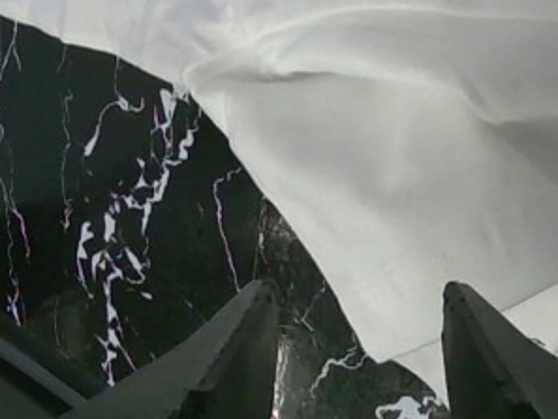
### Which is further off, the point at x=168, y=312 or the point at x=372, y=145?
The point at x=168, y=312

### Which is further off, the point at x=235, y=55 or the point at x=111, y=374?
The point at x=111, y=374

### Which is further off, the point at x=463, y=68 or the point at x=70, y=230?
The point at x=70, y=230

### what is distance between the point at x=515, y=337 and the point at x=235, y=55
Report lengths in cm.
18.2 centimetres

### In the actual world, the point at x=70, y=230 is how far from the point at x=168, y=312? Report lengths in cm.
7.0 centimetres

